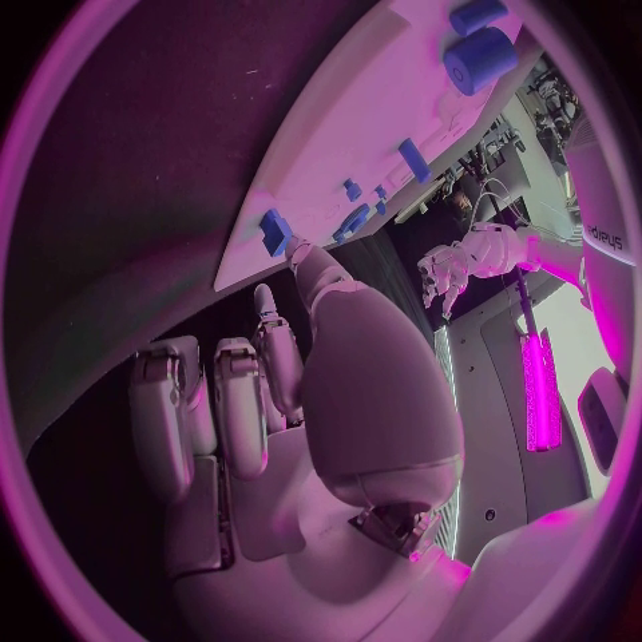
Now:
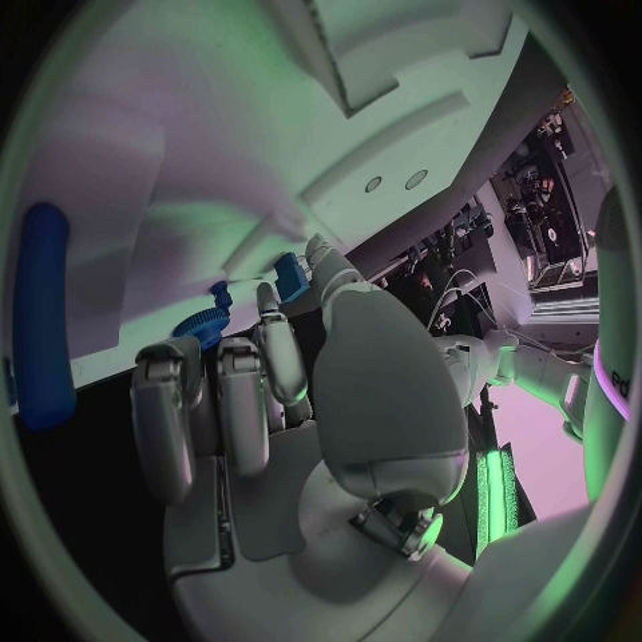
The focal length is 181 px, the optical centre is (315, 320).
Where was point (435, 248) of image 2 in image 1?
[470, 166]
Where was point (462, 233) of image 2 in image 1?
[493, 149]
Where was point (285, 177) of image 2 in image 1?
[421, 141]
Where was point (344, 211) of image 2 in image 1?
[431, 151]
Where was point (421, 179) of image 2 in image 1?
[460, 131]
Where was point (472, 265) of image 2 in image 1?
[506, 180]
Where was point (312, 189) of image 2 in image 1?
[425, 144]
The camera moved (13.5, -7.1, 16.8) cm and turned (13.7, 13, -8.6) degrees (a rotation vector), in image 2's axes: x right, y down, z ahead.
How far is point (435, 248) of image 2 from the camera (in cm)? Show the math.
Same point in image 1: (470, 166)
Lens distortion: too large to triangulate
Depth ≈ 63.1 cm
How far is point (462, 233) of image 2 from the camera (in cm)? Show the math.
Same point in image 1: (493, 149)
Lens distortion: too large to triangulate
Depth ≈ 105.0 cm
